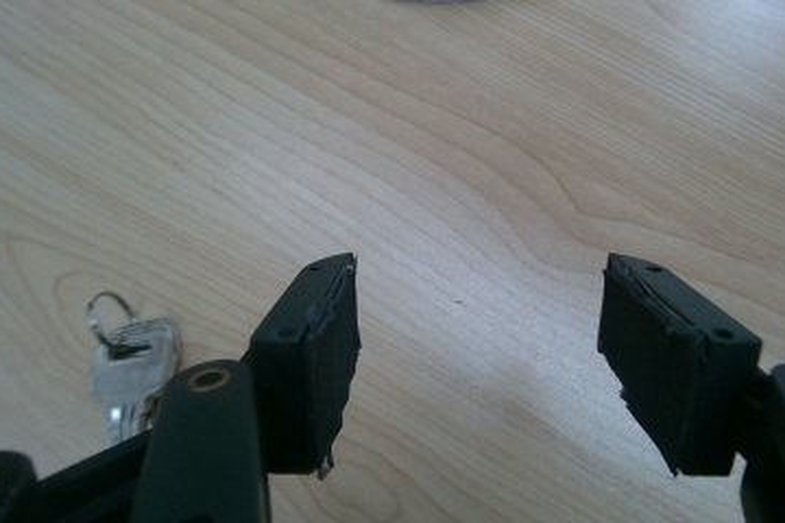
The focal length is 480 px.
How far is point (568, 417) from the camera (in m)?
0.150
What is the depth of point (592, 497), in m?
0.142
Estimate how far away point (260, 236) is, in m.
0.173
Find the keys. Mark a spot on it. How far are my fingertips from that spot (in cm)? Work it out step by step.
Where the fingertips would meet: at (477, 288), depth ~ 11.2 cm
Keys: at (131, 360), depth ~ 14.8 cm
Ahead = object depth - fingertip depth = 14.8 - 11.2 = 3.6 cm
Right of the fingertips ~ -10.5 cm
Down from the fingertips ~ 2.5 cm
Distance = sqrt(ahead**2 + right**2 + down**2) = sqrt(3.6**2 + (-10.5)**2 + 2.5**2) = 11.4 cm
